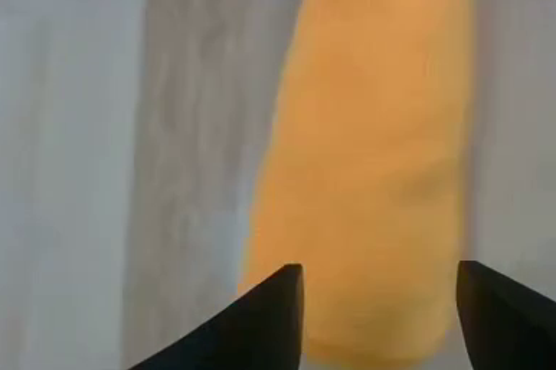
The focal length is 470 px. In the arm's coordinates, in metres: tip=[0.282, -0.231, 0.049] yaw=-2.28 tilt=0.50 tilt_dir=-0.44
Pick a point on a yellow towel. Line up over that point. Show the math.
Yellow towel: at (360, 187)
Spot straight below the gripper: (385, 277)
Error right in the image: about -0.008 m
Error up in the image: about 0.030 m
Image right, in the arm's axes = (cos(yaw), sin(yaw)) = (cos(-2.28), sin(-2.28)) = (-0.651, -0.759)
Image up, in the arm's axes = (-sin(yaw), cos(yaw)) = (0.759, -0.651)
Move = error right * image right + error up * image up = -0.008 * (-0.651, -0.759) + 0.030 * (0.759, -0.651) = (0.028, -0.013) m
Target = tip + move = (0.282, -0.231) + (0.028, -0.013) = (0.310, -0.244) m
Length of the move = sqrt(0.028^2 + (-0.013)^2) = 0.031 m
Lined up already (within 0.02 m)? 0.031 >= 0.02, so no
